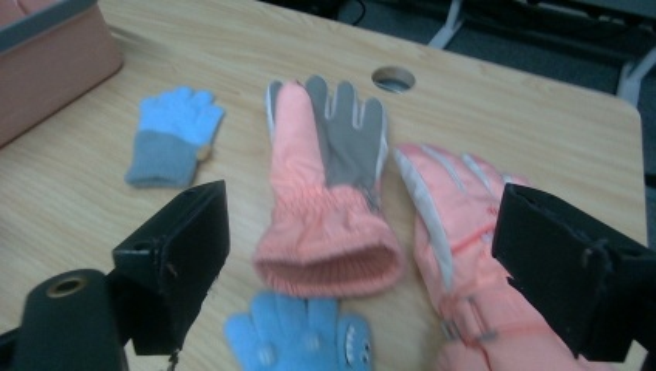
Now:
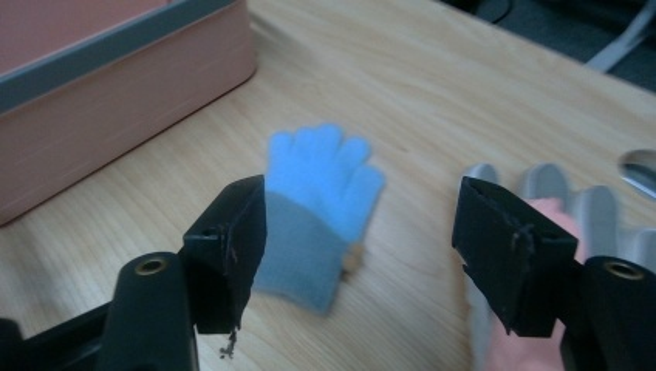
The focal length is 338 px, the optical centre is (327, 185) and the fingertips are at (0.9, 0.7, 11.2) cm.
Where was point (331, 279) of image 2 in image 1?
[189, 165]
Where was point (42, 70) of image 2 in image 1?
out of view
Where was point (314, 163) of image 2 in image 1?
[173, 109]
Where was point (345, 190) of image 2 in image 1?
[196, 120]
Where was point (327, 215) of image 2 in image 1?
[184, 134]
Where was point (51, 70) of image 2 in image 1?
out of view
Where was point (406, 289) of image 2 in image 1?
[241, 165]
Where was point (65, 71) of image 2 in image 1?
out of view
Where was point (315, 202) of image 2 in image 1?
[176, 129]
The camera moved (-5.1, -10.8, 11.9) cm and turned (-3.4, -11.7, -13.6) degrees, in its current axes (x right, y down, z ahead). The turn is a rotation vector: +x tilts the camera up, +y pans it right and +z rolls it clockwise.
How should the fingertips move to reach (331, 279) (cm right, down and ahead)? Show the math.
Same point in image 1: (189, 165)
Lens distortion: small
Without the rotation = (189, 165) rotated by (3.4, 11.7, 13.6) degrees = (273, 124)
Shift in y = 124 - 279 = -155 px
Pixels from centre = 124 - 185 = -61 px
Depth = (focal length · move down - pixels from centre · move ahead) / shift = (338 · (-10.8) - (-61) · 11.9) / (-155) = (-3650.4 - (-725.9)) / (-155) = -2924.5 / (-155) = 18.9 cm
Right of the camera = (x - centre x) · depth / focal length = (331 - 327) · 18.9 / 338 = 0.2 cm
Down from the camera = (y - centre y) · depth / focal length = (279 - 185) · 18.9 / 338 = 5.3 cm
Offset = (right, down, depth) - fingertips = (0.2, 5.3, 18.9) - (0.9, 0.7, 11.2) = (-0.7, 4.6, 7.7) cm
Between the fingers? no
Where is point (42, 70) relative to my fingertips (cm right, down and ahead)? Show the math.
Same point in image 1: out of view, so can't triangulate
Estimated depth ≈ 18.1 cm
Right of the camera = (x - centre x) · depth / focal length = (42 - 327) · 18.1 / 338 = -15.3 cm
Down from the camera = (y - centre y) · depth / focal length = (70 - 185) · 18.1 / 338 = -6.2 cm
Offset = (right, down, depth) - fingertips = (-15.3, -6.2, 18.1) - (0.9, 0.7, 11.2) = (-16.2, -6.9, 6.9) cm
Between the fingers? no
